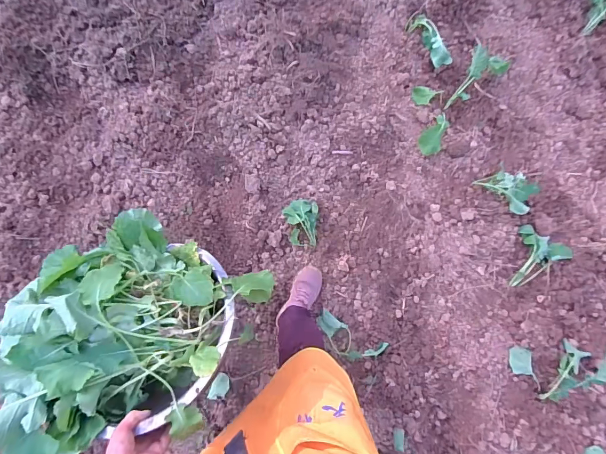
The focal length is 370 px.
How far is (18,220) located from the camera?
132.1cm

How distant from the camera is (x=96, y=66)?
4.893ft

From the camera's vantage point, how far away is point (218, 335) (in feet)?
2.074

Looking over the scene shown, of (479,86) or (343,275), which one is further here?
(479,86)

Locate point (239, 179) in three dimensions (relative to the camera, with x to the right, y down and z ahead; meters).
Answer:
(-0.242, -0.181, 1.404)

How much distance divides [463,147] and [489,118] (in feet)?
0.622

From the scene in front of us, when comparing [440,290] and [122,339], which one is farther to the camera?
[440,290]

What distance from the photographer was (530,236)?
1280 mm

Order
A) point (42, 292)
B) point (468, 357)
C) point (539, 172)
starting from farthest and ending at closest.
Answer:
point (539, 172)
point (468, 357)
point (42, 292)

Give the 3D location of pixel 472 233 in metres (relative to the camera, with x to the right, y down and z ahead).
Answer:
(0.596, 0.023, 1.300)

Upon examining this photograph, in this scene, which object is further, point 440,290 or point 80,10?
point 80,10

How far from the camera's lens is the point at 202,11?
1544mm

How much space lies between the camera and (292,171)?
141.5 centimetres

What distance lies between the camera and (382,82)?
1.475m

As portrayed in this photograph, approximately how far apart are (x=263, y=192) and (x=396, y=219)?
1.658 ft

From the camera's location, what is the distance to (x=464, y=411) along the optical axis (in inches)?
48.28

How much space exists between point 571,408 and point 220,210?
1.366 metres

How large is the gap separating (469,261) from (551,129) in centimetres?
65.2

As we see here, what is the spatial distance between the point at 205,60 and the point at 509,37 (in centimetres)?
124.2

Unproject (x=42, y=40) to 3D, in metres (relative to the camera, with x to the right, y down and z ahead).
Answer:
(-1.059, -0.761, 1.508)

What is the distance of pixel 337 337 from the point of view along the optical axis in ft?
4.197

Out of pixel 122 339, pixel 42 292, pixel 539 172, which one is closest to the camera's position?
pixel 122 339

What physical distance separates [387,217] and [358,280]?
0.850 ft
